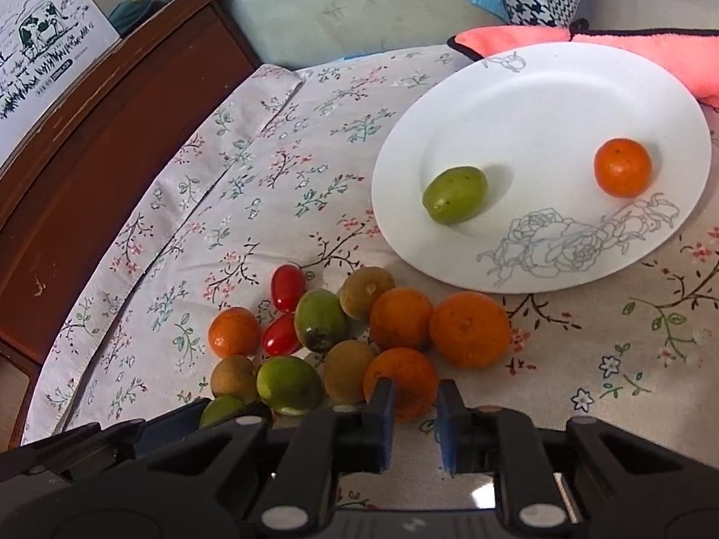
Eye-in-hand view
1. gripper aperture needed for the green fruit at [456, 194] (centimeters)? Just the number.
3.5
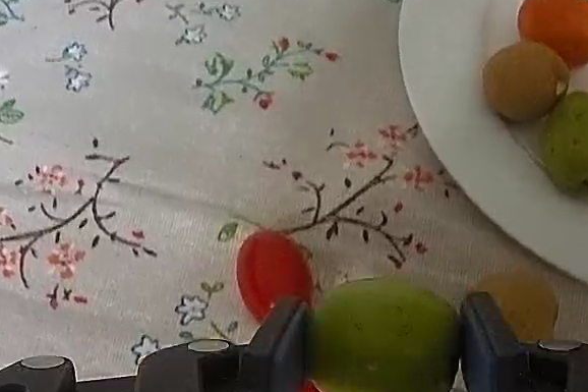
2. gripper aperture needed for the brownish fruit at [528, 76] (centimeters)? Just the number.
2.6
